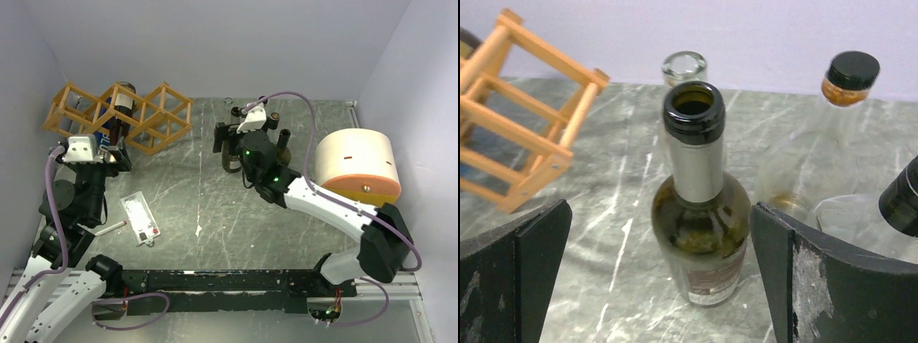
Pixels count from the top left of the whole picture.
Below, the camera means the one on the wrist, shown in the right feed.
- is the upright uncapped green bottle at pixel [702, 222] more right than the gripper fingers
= Yes
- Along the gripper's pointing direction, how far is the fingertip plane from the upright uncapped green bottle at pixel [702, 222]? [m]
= 0.02
